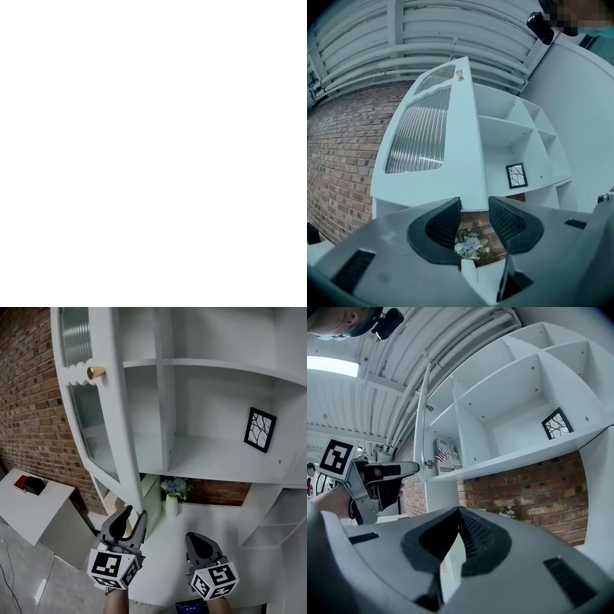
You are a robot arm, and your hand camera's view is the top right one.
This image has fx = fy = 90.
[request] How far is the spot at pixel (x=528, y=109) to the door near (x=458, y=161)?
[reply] Approx. 33.7 inches
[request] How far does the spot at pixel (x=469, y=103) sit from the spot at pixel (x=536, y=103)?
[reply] Approx. 54.9 inches
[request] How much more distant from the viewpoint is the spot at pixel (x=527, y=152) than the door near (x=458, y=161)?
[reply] Approx. 13.2 inches
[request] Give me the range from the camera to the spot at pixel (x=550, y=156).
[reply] Approx. 19.1 inches
